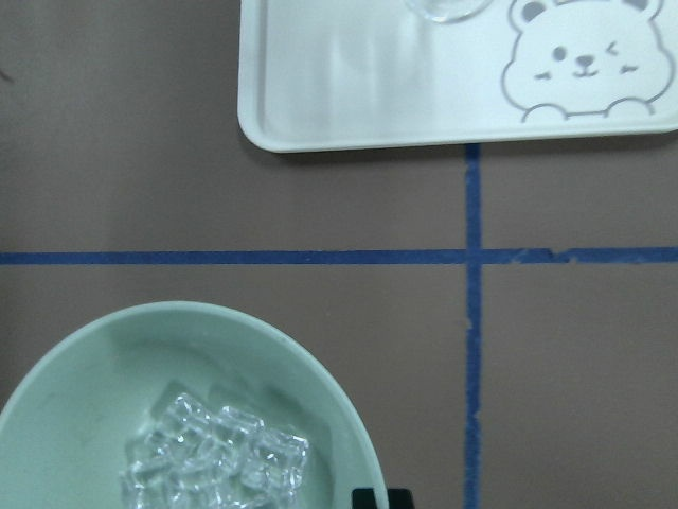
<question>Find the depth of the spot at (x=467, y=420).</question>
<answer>320 mm.</answer>
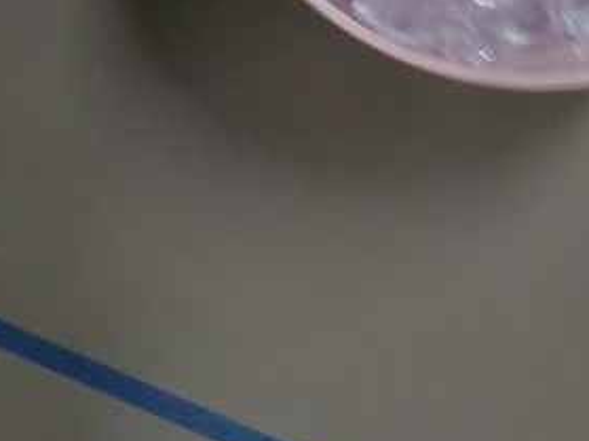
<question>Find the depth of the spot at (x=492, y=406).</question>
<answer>391 mm.</answer>
